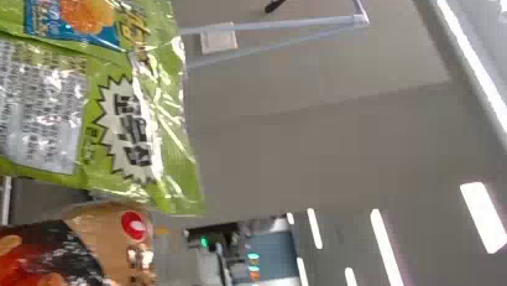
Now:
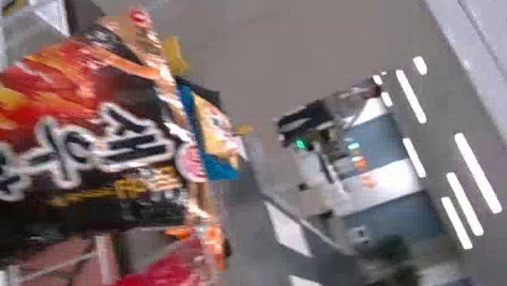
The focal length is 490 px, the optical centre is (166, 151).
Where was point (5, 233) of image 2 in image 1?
out of view
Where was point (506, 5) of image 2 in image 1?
out of view
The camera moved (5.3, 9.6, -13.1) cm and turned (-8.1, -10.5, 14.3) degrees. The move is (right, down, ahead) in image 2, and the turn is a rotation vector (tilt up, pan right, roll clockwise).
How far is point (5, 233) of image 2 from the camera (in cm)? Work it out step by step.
Match in image 1: out of view, so can't triangulate
Estimated depth ≈ 29.2 cm
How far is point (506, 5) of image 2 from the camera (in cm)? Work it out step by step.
Match in image 1: out of view, so can't triangulate
Estimated depth ≈ 26.2 cm
